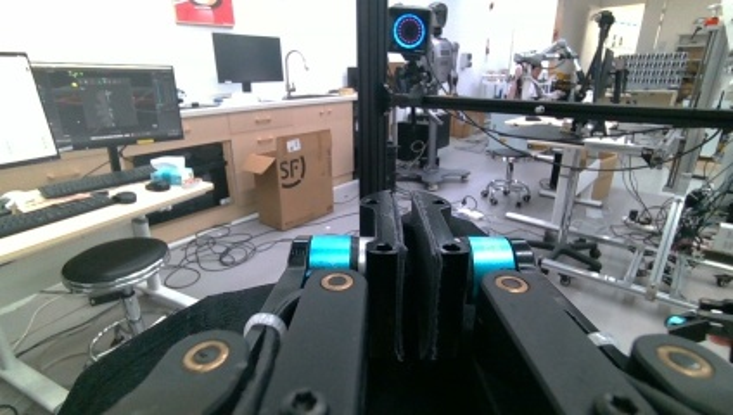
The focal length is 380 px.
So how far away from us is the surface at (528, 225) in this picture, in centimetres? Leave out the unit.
269.2

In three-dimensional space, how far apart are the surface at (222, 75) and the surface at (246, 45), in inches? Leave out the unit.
12.5

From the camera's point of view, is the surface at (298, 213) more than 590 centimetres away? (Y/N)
N

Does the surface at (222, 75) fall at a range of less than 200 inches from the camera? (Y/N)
Y

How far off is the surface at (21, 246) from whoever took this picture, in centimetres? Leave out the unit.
101.5

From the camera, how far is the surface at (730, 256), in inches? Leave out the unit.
81.0

